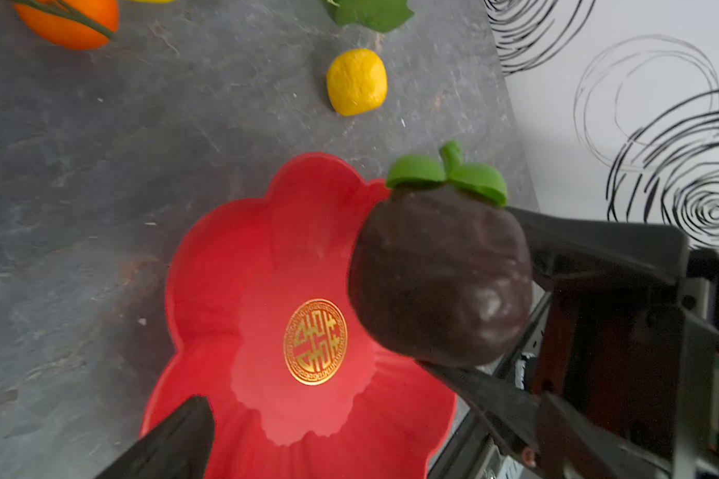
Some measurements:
Operator: Sideways move to line up with the dark fruit, please. Use centimetres.
Robot: My estimate is 1.7 cm to the right.
Operator: Tell me whether the jaws would still fall short of the fruit bowl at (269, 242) once pushed 7 cm along their axis. Yes or no?
Robot: yes
Operator: Along the approach direction, how far is the dark fruit past the fingertips in centimetres?
Robot: It's 1.2 cm.
Operator: The gripper must shift which way to line up with the fruit bowl, left or right?
Robot: Looks like left.
